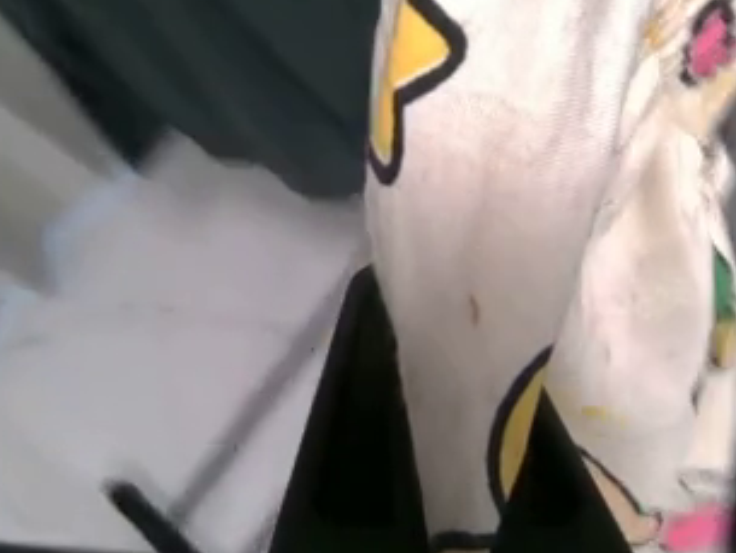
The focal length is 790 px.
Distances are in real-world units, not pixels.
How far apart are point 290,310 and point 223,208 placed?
25.3cm

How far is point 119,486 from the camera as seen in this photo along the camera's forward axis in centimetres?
126.9

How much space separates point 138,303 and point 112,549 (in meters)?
0.426

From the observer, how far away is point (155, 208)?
4.816 feet

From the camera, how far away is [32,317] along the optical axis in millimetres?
1466

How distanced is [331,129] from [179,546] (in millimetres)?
704

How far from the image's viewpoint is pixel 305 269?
4.344ft

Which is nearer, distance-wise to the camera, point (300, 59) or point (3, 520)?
point (300, 59)

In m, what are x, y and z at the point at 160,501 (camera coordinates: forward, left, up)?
(1.242, 0.334, -0.362)

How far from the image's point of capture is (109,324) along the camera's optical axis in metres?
1.405

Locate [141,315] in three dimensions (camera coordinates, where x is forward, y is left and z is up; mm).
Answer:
(1392, 406, -70)

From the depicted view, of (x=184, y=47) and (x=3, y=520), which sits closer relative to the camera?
(x=184, y=47)

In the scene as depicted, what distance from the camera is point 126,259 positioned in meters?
1.448

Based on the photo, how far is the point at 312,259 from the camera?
1327mm

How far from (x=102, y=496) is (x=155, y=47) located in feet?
2.696

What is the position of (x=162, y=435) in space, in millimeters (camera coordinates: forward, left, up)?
(1289, 342, -266)

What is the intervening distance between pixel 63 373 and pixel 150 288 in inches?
8.66

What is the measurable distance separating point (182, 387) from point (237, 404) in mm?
113

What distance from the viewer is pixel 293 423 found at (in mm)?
1214

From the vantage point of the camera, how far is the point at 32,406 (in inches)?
54.78
